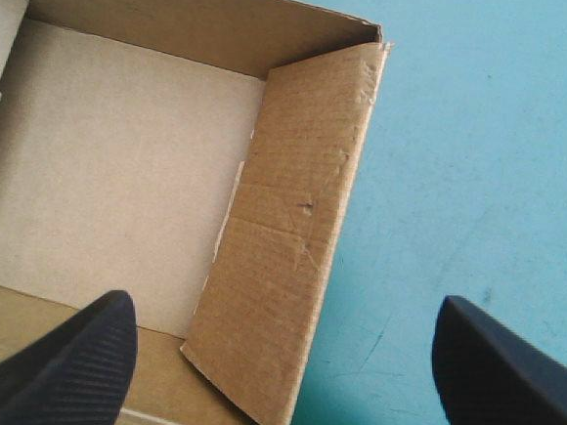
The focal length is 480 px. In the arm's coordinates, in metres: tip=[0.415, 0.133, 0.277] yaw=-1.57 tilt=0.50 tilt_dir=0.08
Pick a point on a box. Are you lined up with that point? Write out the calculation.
Box: pixel (176, 130)
Spot straight below the gripper: (293, 291)
Offset right in the image ≈ -0.078 m
Offset up in the image ≈ 0.103 m
Image right, in the arm's axes = (cos(yaw), sin(yaw)) = (cos(-1.57), sin(-1.57)) = (0.001, -1.000)
Image up, in the arm's axes = (-sin(yaw), cos(yaw)) = (1.000, 0.001)
Move = offset right × image right + offset up × image up = -0.078 × (0.001, -1.000) + 0.103 × (1.000, 0.001) = (0.103, 0.078) m
Goal = tip + move = (0.415, 0.133) + (0.103, 0.078) = (0.518, 0.211) m
Distance to move = √(0.103² + 0.078²) = 0.129 m
Lined up (within 0.02 m)? 0.129 ≥ 0.02, so no
